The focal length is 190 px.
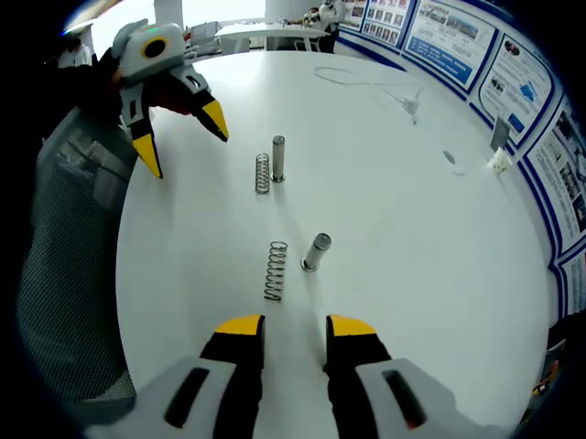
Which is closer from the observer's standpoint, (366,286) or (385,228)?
(366,286)

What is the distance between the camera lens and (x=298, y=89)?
342mm

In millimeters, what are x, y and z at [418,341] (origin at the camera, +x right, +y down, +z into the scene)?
(131, 124, 148)

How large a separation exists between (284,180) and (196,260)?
131 millimetres

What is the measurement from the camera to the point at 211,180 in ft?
0.694

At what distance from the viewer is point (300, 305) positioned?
161 millimetres

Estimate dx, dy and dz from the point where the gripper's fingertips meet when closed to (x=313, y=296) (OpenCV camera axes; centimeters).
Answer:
(1.2, 0.2, 4.0)

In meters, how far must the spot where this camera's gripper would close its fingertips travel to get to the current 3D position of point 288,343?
0.045

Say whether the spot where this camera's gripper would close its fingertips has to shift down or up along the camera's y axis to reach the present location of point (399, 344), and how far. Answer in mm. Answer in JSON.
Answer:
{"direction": "down", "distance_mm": 58}

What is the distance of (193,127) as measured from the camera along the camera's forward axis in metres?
0.258

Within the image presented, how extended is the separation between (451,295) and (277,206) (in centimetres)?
24.4

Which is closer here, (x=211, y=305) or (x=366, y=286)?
(x=211, y=305)

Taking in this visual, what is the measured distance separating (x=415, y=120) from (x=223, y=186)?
44.1cm

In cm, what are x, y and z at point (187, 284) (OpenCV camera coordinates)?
(-10.4, 5.6, 15.7)

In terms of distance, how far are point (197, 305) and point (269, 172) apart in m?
0.165

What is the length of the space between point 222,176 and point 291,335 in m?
0.189

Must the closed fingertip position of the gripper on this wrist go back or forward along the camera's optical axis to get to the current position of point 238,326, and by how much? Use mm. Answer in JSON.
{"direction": "back", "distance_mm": 35}

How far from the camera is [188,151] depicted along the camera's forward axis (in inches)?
9.14

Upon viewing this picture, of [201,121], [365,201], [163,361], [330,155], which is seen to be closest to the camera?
[163,361]

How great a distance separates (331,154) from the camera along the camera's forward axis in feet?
0.818

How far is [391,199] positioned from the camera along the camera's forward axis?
225mm

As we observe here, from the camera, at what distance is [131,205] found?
7.34 inches

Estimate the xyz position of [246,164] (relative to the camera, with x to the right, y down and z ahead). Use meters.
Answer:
(-0.062, -0.078, 0.227)

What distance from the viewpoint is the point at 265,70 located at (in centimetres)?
39.2

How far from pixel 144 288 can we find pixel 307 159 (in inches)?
9.73

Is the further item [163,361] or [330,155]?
[330,155]

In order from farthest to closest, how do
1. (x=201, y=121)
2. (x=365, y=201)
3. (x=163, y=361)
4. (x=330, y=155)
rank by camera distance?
(x=330, y=155)
(x=365, y=201)
(x=201, y=121)
(x=163, y=361)
